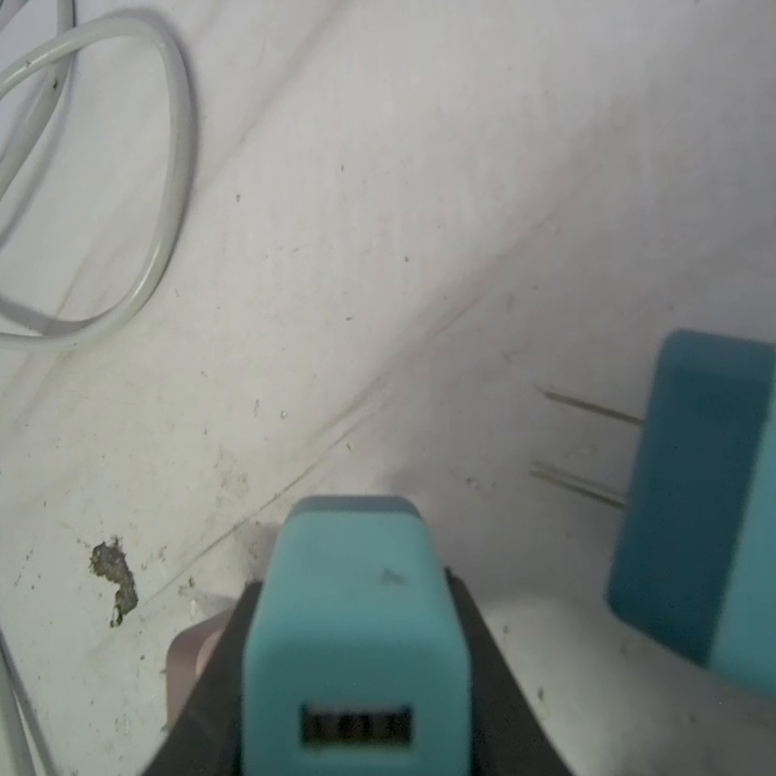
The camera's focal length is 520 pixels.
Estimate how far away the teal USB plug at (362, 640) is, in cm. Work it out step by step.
Physical size: about 2.5 cm
Edge pixels: (246, 640), (466, 640)
Apparent size = 466 - 246 = 220 px
Depth = focal length * physical size / apparent size = 520 * 2.5 / 220 = 5.9 cm
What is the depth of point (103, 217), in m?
0.217
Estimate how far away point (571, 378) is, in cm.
10.3
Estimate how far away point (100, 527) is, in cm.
19.7
